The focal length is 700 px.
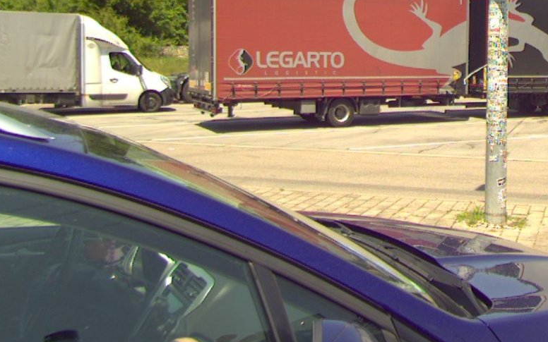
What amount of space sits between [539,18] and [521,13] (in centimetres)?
74

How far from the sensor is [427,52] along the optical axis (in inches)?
778

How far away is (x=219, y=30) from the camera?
695 inches

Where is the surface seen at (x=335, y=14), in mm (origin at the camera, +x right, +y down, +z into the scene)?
(1634, -4068, 18625)

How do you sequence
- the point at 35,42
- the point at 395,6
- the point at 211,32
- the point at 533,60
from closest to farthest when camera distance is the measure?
the point at 211,32 < the point at 395,6 < the point at 533,60 < the point at 35,42

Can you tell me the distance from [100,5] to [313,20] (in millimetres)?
22431

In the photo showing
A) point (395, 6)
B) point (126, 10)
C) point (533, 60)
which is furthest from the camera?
point (126, 10)

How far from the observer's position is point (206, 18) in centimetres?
1770

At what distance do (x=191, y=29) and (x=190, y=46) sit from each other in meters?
0.43

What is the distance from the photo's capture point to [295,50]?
1838 centimetres

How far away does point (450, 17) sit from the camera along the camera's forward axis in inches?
781

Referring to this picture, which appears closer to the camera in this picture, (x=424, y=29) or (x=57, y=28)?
(x=424, y=29)

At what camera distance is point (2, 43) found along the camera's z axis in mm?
22793

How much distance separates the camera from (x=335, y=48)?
61.5 ft

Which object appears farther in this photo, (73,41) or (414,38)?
(73,41)

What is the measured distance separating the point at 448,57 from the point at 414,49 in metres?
1.20

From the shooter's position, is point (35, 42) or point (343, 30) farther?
point (35, 42)

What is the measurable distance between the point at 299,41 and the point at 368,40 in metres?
2.10

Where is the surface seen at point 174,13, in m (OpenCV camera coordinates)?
(-5.65, -8.81, 41.32)

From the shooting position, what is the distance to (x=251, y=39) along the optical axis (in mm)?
17950

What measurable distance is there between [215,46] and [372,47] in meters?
4.44

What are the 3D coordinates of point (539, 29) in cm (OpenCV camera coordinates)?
(850, -432, 2107)

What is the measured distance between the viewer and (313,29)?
1845 centimetres
